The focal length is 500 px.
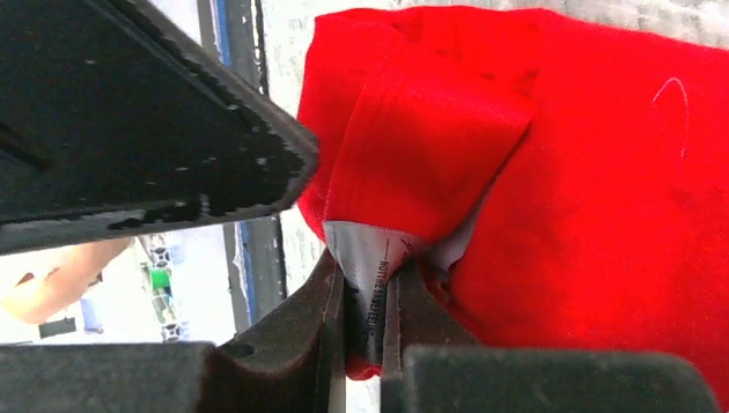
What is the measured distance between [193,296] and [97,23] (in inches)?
22.67

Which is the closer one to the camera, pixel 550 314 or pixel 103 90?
pixel 103 90

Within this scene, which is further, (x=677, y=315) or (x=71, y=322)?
(x=71, y=322)

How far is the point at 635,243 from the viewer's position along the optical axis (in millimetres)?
84

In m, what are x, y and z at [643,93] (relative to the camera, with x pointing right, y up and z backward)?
(0.048, 0.019, -0.082)

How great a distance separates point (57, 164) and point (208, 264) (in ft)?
1.401

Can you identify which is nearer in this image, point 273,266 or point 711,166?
point 711,166

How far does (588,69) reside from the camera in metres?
0.091

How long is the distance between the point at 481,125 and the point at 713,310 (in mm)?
54

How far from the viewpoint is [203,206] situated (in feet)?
0.243

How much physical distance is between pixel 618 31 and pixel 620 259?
0.041 m

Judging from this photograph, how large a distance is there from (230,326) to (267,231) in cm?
15.7

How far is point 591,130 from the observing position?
0.296 ft

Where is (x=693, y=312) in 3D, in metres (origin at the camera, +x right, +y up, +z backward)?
(0.051, -0.017, -0.075)

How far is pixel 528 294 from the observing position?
104 mm

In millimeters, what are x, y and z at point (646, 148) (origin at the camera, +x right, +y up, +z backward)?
(48, 10, -82)

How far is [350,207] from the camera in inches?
4.50

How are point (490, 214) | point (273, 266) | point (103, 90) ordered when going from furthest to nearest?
point (273, 266), point (490, 214), point (103, 90)

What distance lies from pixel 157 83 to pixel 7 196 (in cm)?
2.3

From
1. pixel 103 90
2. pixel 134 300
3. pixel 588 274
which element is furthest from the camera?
pixel 134 300

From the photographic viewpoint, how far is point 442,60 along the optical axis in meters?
0.111

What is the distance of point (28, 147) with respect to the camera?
64mm

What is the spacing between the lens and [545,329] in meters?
0.101
